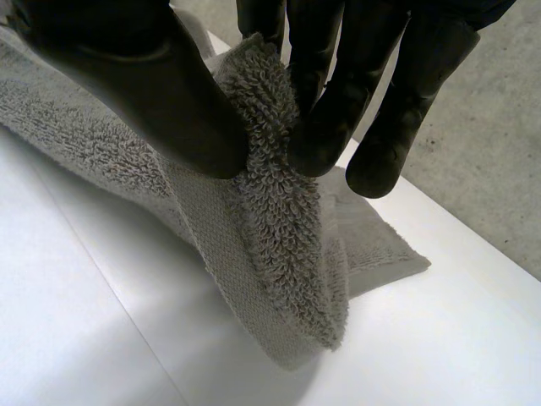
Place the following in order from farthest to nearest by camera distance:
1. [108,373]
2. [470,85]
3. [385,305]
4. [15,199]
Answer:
[470,85] → [385,305] → [15,199] → [108,373]

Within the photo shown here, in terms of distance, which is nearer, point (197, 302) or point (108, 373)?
point (108, 373)

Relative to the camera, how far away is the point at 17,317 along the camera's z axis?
6.38 inches

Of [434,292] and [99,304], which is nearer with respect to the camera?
[99,304]

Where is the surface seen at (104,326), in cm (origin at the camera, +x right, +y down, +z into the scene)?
(-8.7, 6.7, 17.5)

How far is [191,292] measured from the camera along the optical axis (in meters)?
0.211

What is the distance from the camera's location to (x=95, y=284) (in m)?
0.189

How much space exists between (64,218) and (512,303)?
0.502 m

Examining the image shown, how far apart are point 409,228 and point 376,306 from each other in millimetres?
192

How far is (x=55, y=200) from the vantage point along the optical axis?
21.7 centimetres

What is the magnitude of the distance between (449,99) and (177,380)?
567 mm

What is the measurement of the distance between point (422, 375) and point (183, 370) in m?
0.198

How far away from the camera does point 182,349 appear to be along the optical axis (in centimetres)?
18.4

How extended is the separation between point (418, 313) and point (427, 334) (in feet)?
0.076

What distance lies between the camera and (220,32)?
0.815 metres

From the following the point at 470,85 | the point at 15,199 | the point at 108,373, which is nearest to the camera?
the point at 108,373

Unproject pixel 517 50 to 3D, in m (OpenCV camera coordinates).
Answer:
(0.361, -0.216, 0.476)

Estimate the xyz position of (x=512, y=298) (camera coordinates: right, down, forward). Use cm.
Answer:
(31.9, 12.7, 42.9)

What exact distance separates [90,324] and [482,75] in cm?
59.6

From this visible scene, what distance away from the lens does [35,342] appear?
0.515ft

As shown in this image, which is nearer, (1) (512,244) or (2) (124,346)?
(2) (124,346)

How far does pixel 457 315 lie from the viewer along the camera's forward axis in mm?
349

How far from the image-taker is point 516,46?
0.476 metres
